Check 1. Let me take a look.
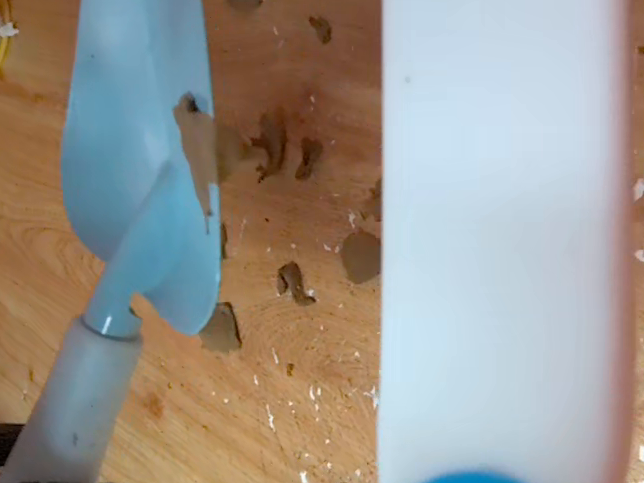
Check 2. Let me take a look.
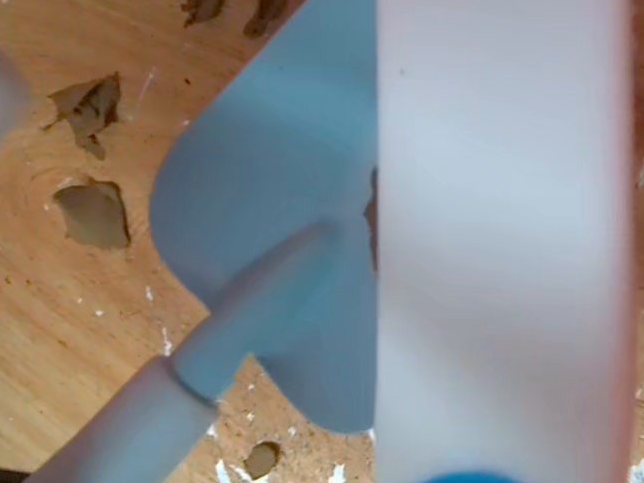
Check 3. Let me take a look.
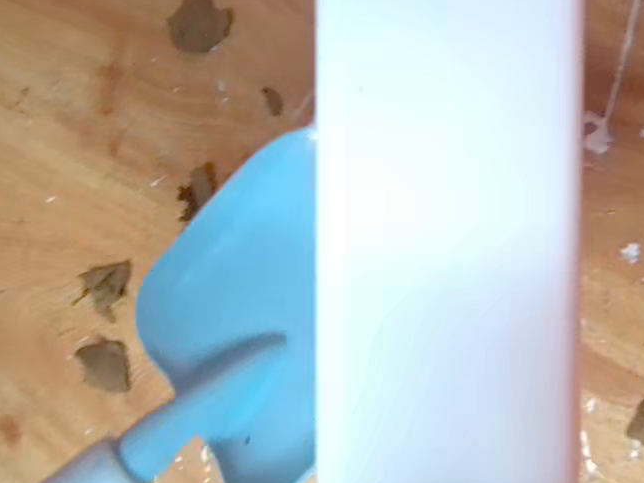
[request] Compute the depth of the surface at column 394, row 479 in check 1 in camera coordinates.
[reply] Approximately 7.0 cm
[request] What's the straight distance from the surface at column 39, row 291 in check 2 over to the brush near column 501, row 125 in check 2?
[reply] Approximately 24.8 cm
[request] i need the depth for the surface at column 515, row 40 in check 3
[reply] Approximately 6.9 cm
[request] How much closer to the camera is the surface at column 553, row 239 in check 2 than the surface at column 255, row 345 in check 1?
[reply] 26.4 cm
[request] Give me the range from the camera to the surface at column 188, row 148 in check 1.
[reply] Approximately 17.4 cm
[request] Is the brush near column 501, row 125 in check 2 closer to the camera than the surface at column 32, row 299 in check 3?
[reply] Yes
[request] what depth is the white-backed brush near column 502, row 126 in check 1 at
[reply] Approximately 6.7 cm
